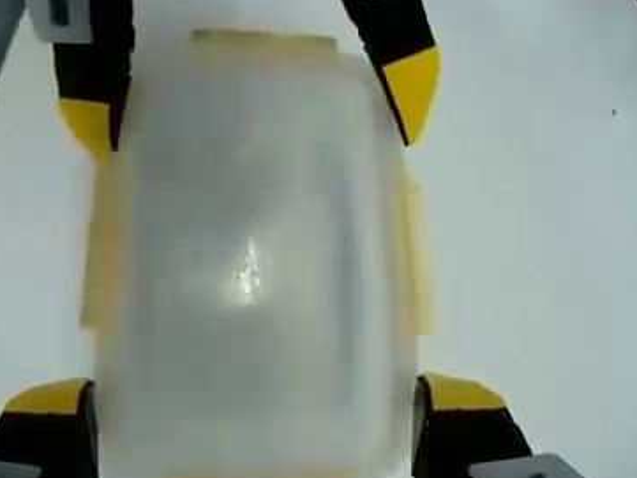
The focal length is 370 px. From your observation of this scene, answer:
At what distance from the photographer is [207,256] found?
7.12 inches

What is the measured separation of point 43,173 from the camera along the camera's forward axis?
0.172 meters

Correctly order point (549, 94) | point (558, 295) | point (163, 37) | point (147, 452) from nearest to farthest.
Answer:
point (147, 452)
point (163, 37)
point (558, 295)
point (549, 94)

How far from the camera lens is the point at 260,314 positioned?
0.181 metres

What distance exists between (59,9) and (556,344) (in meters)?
0.327

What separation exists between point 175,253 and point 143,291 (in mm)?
26

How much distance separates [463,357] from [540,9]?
0.416 m

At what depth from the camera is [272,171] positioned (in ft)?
0.647

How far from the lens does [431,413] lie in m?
0.091

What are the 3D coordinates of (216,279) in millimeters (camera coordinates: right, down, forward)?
(-50, 21, 180)

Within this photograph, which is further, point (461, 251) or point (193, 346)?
point (461, 251)

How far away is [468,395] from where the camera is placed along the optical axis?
98mm

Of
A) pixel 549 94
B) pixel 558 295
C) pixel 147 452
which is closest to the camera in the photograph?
pixel 147 452

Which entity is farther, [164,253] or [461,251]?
[461,251]

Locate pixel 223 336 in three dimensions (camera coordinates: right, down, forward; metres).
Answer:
(-0.045, 0.048, 0.174)

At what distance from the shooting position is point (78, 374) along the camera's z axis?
15.4 centimetres

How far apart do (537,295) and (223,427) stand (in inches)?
8.44

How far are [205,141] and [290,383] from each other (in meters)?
0.134

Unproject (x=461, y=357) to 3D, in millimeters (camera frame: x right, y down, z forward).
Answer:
(87, 70, 204)

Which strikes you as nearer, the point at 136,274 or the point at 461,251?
the point at 136,274

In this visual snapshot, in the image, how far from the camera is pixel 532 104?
274mm

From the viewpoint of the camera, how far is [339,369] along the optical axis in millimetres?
185

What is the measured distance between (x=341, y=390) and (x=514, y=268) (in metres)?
0.139
